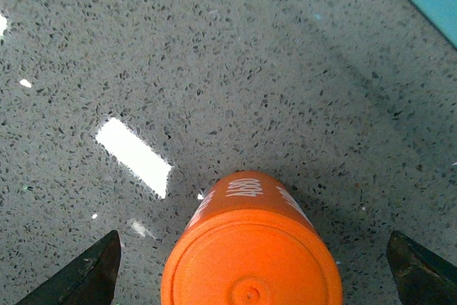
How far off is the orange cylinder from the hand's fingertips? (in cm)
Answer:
2.3
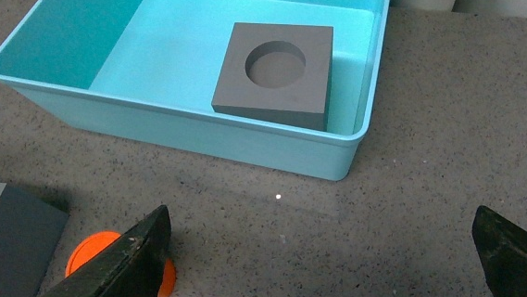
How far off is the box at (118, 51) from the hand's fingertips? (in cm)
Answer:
41.4
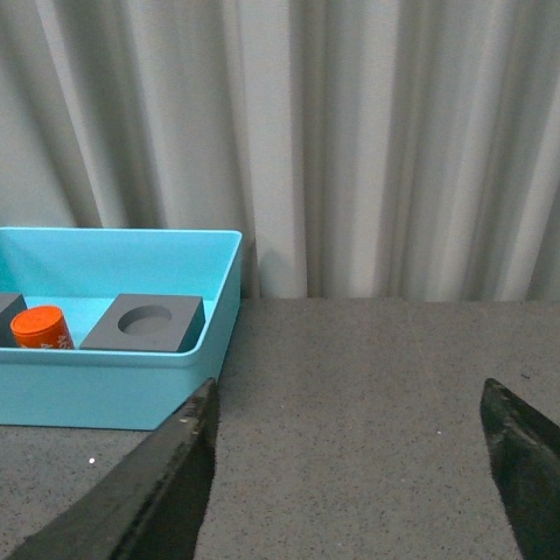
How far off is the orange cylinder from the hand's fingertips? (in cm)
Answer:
42.2
